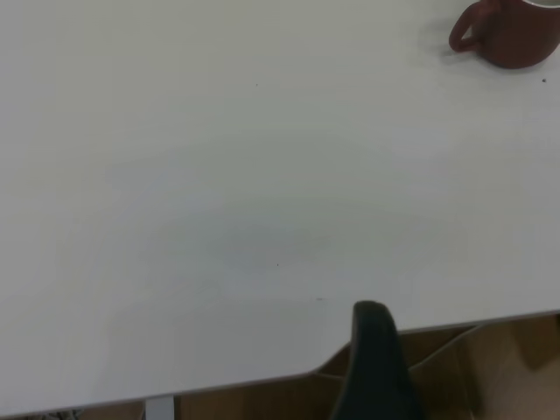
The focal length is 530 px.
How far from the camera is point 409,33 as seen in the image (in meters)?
0.603

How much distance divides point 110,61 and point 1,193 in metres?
0.180

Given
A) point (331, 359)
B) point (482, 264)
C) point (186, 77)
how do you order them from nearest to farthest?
point (331, 359)
point (482, 264)
point (186, 77)

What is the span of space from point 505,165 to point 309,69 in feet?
0.736

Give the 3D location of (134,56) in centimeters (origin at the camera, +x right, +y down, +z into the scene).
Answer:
(-16.4, -17.4, 58.5)

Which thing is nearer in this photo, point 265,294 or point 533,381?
point 265,294

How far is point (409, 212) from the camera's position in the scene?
50.7 centimetres

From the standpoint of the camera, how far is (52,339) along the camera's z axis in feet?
1.495

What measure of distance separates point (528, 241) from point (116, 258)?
0.376 meters

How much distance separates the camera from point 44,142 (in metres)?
0.539

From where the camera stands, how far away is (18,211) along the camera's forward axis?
1.661ft

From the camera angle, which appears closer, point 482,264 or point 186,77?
point 482,264

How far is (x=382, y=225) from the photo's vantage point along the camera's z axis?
0.501 meters

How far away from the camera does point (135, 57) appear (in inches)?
23.01

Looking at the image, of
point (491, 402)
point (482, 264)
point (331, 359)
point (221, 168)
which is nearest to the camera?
point (331, 359)

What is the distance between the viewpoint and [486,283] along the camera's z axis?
478 mm

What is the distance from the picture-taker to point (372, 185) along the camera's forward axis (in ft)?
1.702

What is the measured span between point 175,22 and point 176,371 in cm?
38.4

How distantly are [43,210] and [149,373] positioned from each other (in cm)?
18.8

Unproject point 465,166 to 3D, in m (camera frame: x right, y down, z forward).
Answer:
(0.177, -0.049, 0.529)

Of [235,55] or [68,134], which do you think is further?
[235,55]

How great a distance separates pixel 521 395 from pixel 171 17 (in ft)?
3.120

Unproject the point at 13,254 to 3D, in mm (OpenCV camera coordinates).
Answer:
(-245, 34, 488)
